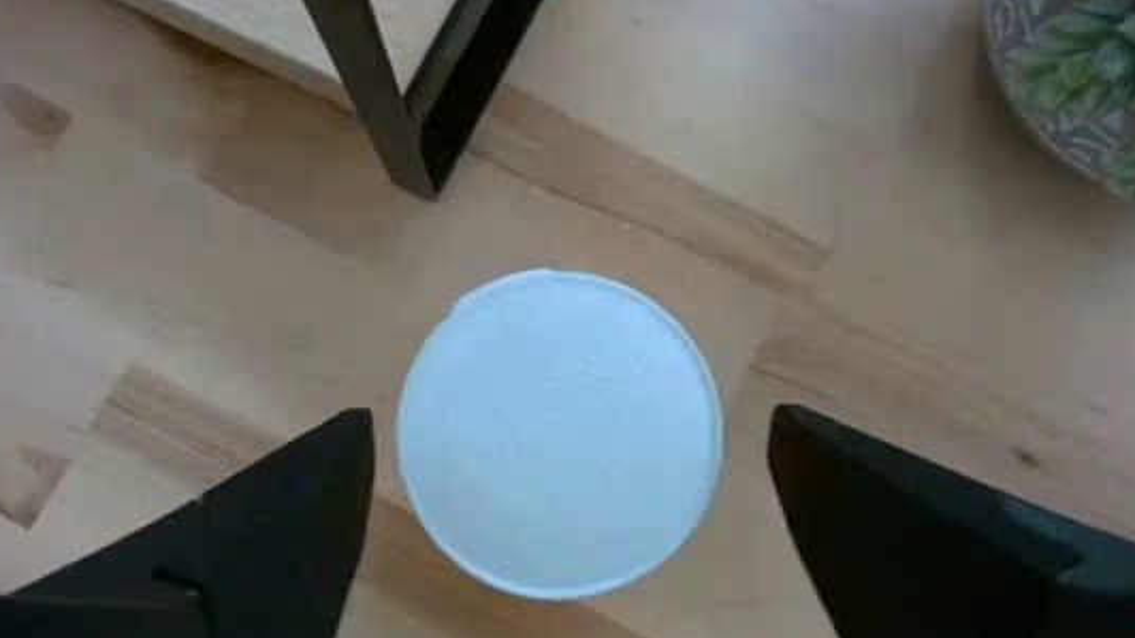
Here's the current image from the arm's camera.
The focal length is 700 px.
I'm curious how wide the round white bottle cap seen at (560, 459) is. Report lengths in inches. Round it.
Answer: 2 inches.
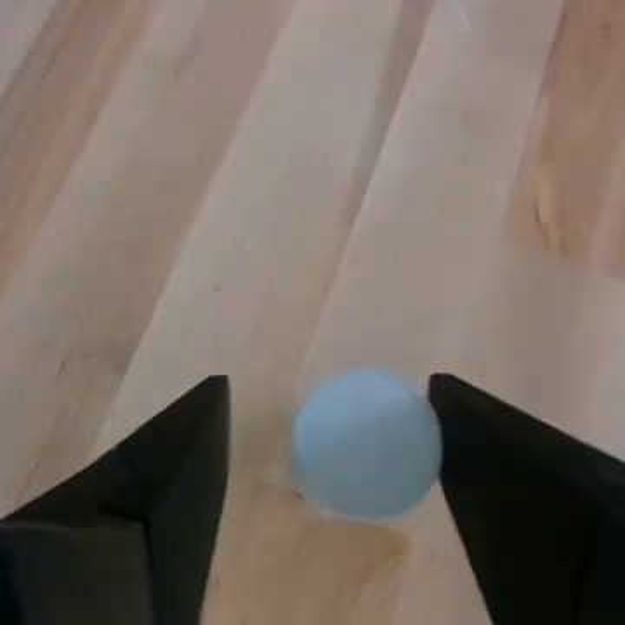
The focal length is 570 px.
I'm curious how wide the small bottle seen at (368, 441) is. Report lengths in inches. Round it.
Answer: 1 inch.
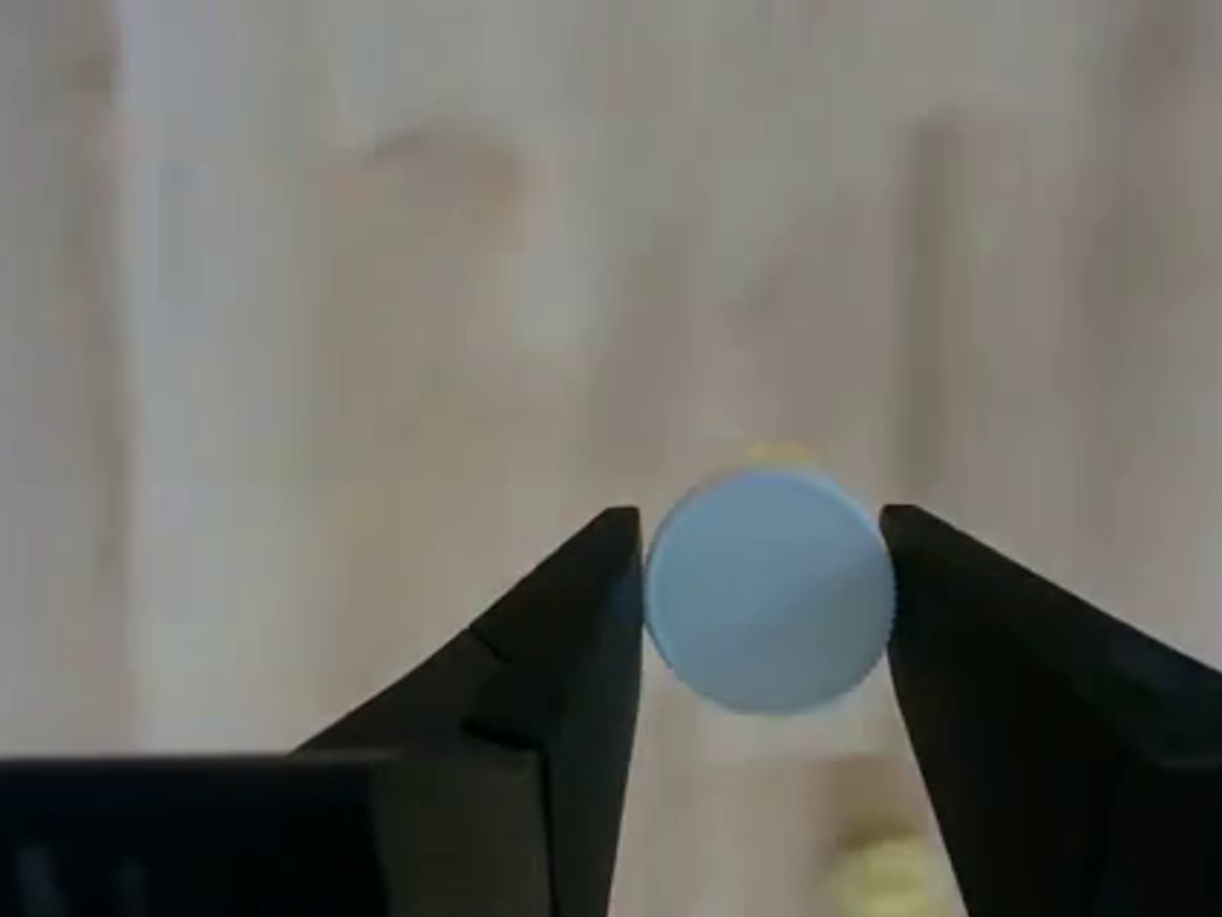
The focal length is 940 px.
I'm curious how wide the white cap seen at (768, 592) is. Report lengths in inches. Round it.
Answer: 1 inch.
